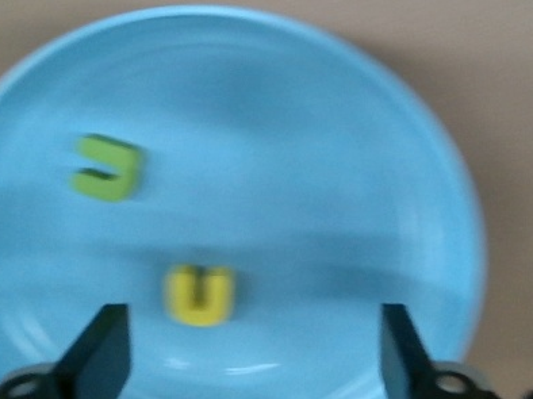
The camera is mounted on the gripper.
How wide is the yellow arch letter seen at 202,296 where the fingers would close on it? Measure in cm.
Close to 2.7 centimetres.
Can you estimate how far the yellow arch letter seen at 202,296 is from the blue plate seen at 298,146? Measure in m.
Roughly 0.075 metres.
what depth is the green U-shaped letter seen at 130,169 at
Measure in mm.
Around 201 millimetres.
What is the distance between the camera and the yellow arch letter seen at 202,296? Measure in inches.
The yellow arch letter seen at 202,296 sits about 8.4 inches away.
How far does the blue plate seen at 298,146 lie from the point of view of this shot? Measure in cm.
I'd estimate 20.1 centimetres.
